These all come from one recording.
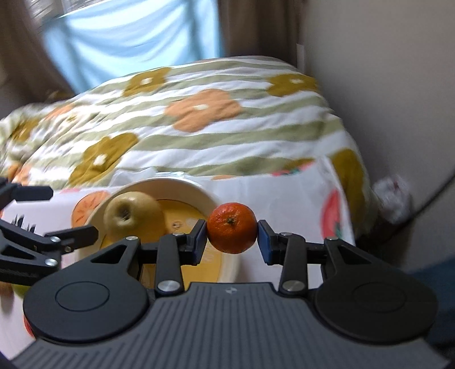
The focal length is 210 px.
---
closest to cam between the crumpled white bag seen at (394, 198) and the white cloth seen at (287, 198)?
white cloth
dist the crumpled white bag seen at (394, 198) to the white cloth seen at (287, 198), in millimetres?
528
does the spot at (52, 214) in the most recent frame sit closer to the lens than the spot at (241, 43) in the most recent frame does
Yes.
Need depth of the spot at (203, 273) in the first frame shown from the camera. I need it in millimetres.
207
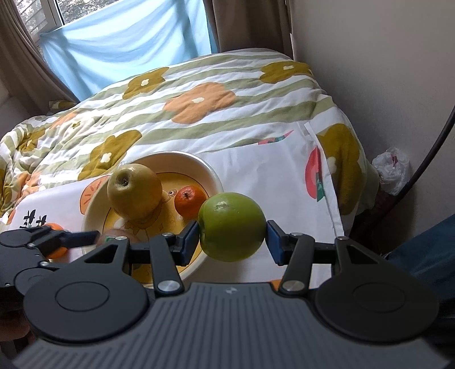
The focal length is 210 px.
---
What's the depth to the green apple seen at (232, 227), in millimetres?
120
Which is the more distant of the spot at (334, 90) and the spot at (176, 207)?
spot at (334, 90)
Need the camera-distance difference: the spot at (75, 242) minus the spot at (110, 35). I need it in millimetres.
-900
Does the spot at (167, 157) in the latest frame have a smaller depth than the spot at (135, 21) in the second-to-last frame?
Yes.
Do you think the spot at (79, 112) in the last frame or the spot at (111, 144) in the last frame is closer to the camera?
spot at (111, 144) in the last frame
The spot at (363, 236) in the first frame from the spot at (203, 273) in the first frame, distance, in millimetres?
610
